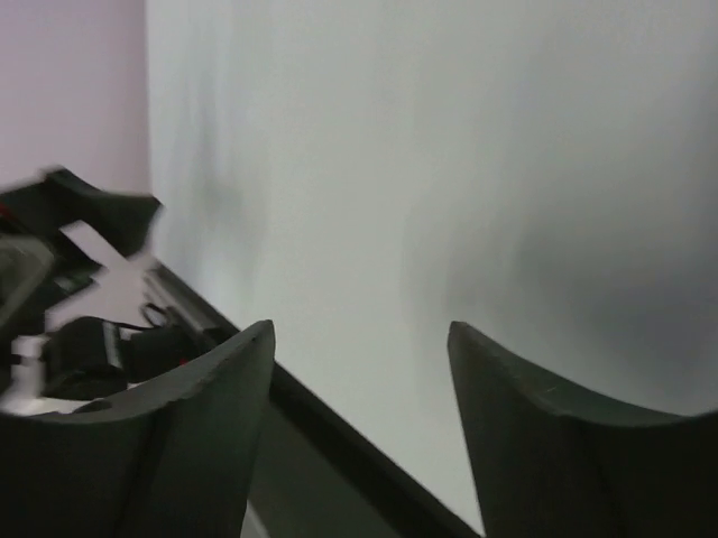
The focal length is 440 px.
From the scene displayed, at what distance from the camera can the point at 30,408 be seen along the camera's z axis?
0.449 m

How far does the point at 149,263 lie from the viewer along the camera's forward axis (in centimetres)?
79.6

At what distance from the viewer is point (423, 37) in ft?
0.640

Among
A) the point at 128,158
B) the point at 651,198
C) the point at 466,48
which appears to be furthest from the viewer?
the point at 128,158

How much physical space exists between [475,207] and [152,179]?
643mm

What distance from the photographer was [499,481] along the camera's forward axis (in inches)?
3.77

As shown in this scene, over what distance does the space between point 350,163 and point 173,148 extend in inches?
15.75

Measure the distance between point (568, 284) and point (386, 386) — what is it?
12.1 centimetres

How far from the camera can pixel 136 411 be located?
6.2 centimetres

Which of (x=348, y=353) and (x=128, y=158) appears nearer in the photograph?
(x=348, y=353)

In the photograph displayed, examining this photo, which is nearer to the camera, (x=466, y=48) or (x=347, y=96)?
(x=466, y=48)

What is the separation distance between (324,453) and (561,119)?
0.824 ft

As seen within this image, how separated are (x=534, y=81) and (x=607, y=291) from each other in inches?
3.08

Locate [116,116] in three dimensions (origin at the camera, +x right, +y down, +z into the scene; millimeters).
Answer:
(-403, -243, 731)

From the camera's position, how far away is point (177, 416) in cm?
7.1

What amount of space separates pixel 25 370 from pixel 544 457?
506 mm

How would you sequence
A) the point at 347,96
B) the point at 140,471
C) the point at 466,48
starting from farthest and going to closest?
the point at 347,96 → the point at 466,48 → the point at 140,471

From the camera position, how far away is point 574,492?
6.1 centimetres

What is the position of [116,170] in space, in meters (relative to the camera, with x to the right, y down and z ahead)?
(-0.412, -0.154, 0.746)

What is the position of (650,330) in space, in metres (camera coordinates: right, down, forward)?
(0.091, 0.022, 0.131)

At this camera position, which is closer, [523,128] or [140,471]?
[140,471]

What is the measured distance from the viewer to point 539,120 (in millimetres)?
155

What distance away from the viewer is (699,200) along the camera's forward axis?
4.65 inches
